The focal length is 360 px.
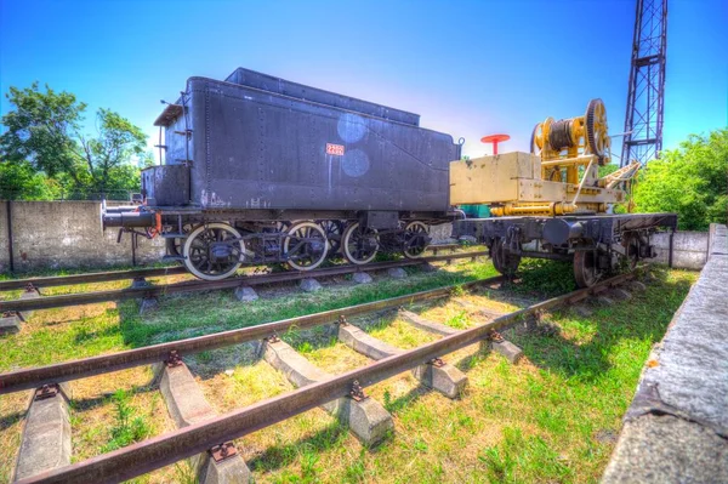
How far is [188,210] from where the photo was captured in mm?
6277

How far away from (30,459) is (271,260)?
5257 mm

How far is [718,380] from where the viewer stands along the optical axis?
3.92 ft

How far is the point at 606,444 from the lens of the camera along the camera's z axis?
270 cm

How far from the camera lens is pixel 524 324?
16.4 feet

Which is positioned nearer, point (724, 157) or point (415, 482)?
point (415, 482)

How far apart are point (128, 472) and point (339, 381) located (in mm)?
1429

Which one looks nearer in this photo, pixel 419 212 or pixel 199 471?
pixel 199 471

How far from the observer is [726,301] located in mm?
1982

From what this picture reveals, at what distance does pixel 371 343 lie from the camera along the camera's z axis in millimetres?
4082

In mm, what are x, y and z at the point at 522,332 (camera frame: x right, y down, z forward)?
(2121, 1219, 4855)

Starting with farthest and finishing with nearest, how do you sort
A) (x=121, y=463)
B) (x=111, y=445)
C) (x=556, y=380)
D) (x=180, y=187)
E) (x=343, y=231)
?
(x=343, y=231) > (x=180, y=187) > (x=556, y=380) > (x=111, y=445) > (x=121, y=463)

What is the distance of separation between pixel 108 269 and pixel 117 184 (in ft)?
106

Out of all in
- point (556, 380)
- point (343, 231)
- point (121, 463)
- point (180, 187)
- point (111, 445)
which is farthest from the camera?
point (343, 231)

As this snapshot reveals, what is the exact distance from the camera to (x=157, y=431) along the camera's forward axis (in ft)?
9.27

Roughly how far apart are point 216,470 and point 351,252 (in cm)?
709

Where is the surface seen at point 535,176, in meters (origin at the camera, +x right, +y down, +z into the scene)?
(2.88, -1.10, 6.09)

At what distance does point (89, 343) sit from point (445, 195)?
857 centimetres

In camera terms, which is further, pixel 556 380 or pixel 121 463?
pixel 556 380

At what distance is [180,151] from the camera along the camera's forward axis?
7.18 m

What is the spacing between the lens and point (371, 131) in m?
8.46

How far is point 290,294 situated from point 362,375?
407 centimetres

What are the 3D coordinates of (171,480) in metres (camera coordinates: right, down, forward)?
(-1.23, 1.53, 2.33)
